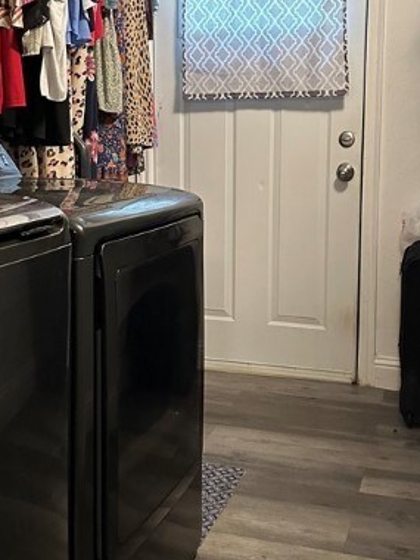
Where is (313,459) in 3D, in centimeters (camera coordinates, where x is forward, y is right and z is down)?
(254, 34, 59)

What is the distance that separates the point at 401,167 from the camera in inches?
118

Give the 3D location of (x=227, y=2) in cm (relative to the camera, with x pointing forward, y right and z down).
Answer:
(306, 8, -118)

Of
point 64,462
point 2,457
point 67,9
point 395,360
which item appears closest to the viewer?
point 2,457

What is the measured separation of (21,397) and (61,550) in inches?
12.7

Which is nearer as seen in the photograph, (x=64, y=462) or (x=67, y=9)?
(x=64, y=462)

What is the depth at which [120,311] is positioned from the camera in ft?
4.63

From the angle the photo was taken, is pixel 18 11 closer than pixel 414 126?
Yes

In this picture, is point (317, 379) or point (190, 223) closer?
point (190, 223)

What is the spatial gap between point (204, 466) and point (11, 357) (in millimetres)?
1528

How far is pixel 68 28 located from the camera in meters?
2.17

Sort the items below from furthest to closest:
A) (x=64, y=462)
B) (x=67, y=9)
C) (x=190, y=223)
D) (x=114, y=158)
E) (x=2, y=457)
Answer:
(x=114, y=158) → (x=67, y=9) → (x=190, y=223) → (x=64, y=462) → (x=2, y=457)

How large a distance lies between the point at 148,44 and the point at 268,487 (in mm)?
1742

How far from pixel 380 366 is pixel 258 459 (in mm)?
873

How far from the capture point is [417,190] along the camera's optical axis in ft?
9.81

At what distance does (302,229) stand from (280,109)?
0.52m

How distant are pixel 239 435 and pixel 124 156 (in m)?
1.09

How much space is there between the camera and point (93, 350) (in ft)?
4.40

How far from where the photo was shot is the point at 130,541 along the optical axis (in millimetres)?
1526

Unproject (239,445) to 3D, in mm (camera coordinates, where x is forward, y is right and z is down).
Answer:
(2633, 100, 565)

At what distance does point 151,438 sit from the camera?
63.6 inches

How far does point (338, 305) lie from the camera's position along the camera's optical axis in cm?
319

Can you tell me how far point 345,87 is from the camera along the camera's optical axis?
2.98 metres
